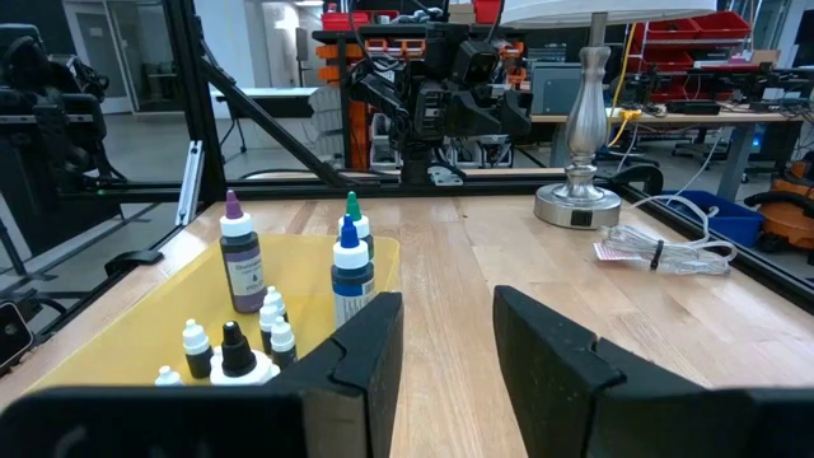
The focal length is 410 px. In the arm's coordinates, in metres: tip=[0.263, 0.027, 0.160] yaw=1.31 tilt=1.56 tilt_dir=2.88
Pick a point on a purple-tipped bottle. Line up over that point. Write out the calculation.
Purple-tipped bottle: at (238, 241)
Spot straight below the gripper: below the picture
Error right in the picture ≈ -0.169 m
Error up in the picture ≈ 0.248 m
Picture right, in the arm's axes = (cos(yaw), sin(yaw)) = (cos(1.31), sin(1.31)) = (0.258, 0.966)
Picture up, in the arm's axes = (-sin(yaw), cos(yaw)) = (-0.966, 0.258)
Move = error right · picture right + error up · picture up = -0.169 · (0.258, 0.966) + 0.248 · (-0.966, 0.258) = (-0.283, -0.099) m
New position = tip + move = (0.263, 0.027) + (-0.283, -0.099) = (-0.020, -0.072) m
Length of the move = √((-0.283)² + (-0.099)²) = 0.300 m
Lined up before the move (within 0.02 m)? 0.300 ≥ 0.02, so no
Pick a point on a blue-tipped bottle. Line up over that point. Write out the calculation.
Blue-tipped bottle: at (351, 271)
Spot straight below the gripper: below the picture
Error right in the picture ≈ -0.051 m
Error up in the picture ≈ 0.154 m
Picture right, in the arm's axes = (cos(yaw), sin(yaw)) = (cos(1.31), sin(1.31)) = (0.258, 0.966)
Picture up, in the arm's axes = (-sin(yaw), cos(yaw)) = (-0.966, 0.258)
Move = error right · picture right + error up · picture up = -0.051 · (0.258, 0.966) + 0.154 · (-0.966, 0.258) = (-0.162, -0.010) m
New position = tip + move = (0.263, 0.027) + (-0.162, -0.010) = (0.101, 0.017) m
Length of the move = √((-0.162)² + (-0.010)²) = 0.162 m
Lined up before the move (within 0.02 m)? 0.162 ≥ 0.02, so no
